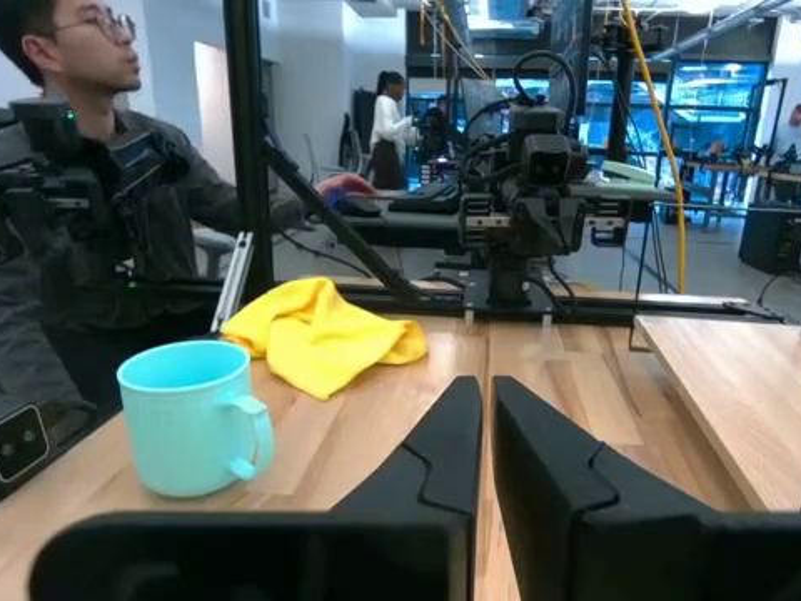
How much left-right adjustment before the fingers are lined up with the cyan mug (inches)? Return JSON. Use signs: + is right. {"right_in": -6.7}
How much left-right adjustment before the fingers are lined up with the handle (inches)? Return JSON. Use signs: + is right. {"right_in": -5.7}
Up or down from the gripper's aim in the wrist cam: how far to the handle (inches)? Return JSON. Positive means down. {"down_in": 7.0}
How far ahead of the fingertips is the cyan mug, measured along the gripper's pointing direction (inches)? Return JSON. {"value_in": 8.1}
What distance along the pointing axis separates the jaws from the handle (inches)? Return JSON. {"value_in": 8.2}
